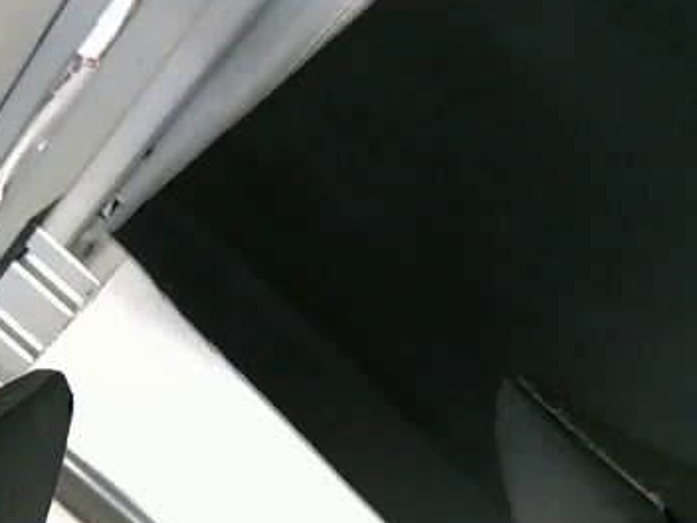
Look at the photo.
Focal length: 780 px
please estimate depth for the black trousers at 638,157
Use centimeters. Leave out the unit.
16.8
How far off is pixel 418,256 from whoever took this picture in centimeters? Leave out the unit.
19.1
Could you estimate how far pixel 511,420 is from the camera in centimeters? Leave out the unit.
14.0
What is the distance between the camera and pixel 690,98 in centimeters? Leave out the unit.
16.0
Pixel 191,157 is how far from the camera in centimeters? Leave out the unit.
20.0
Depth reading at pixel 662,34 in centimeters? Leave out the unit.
15.6
